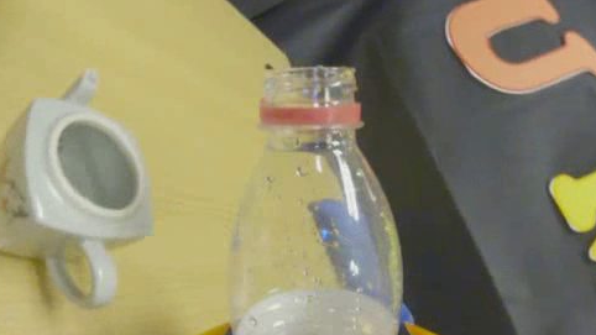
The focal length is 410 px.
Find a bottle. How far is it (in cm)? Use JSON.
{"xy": [314, 256], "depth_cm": 10.7}
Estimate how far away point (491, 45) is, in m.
0.73
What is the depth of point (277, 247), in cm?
10.9
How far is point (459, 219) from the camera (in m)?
0.68
